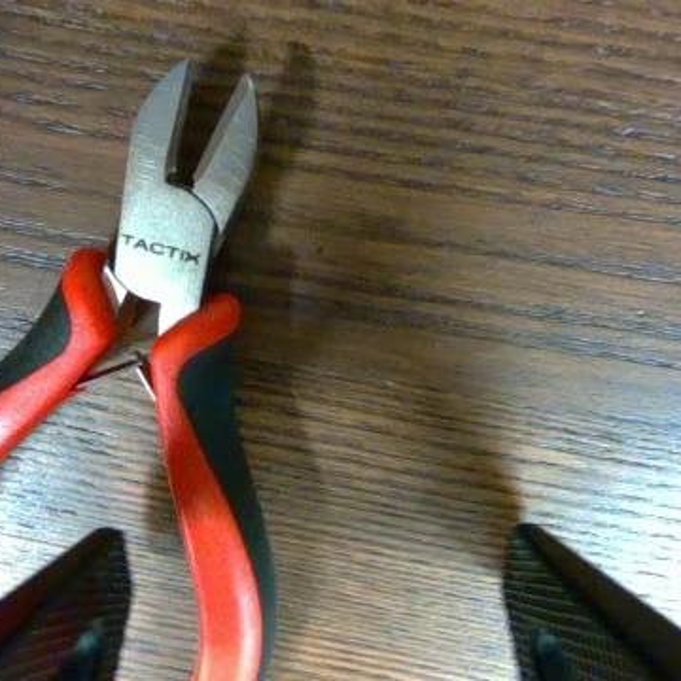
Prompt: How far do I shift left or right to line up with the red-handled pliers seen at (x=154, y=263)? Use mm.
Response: left by 20 mm

